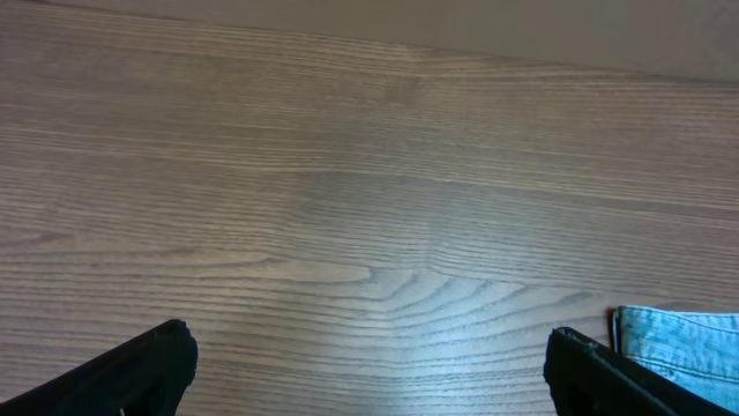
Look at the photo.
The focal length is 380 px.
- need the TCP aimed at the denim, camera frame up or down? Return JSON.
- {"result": "down"}
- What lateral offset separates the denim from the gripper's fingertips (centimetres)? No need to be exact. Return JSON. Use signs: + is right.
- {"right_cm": 25}
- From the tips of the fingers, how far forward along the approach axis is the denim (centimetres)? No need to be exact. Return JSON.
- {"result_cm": 15}
